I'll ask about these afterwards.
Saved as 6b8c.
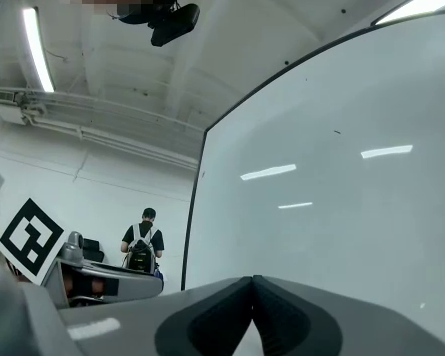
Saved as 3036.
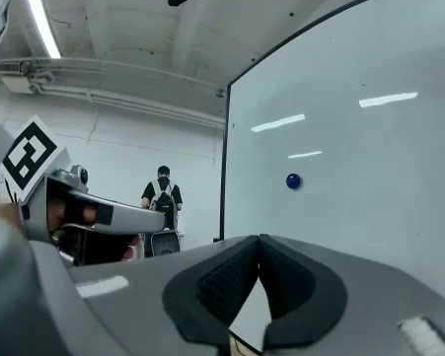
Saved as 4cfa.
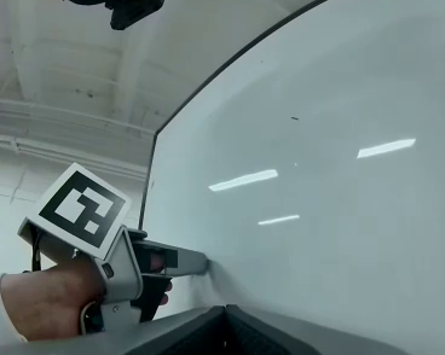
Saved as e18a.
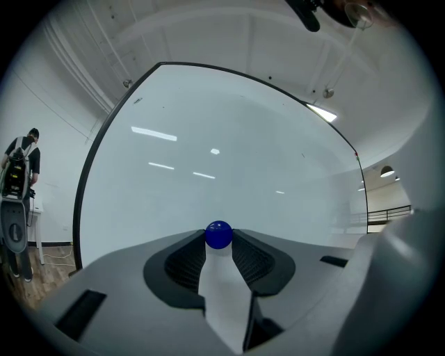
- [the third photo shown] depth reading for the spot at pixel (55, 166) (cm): 235.5
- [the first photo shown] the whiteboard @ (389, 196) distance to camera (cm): 10.0
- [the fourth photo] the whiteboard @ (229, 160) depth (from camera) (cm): 15.4
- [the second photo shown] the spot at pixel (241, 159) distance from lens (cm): 41.2
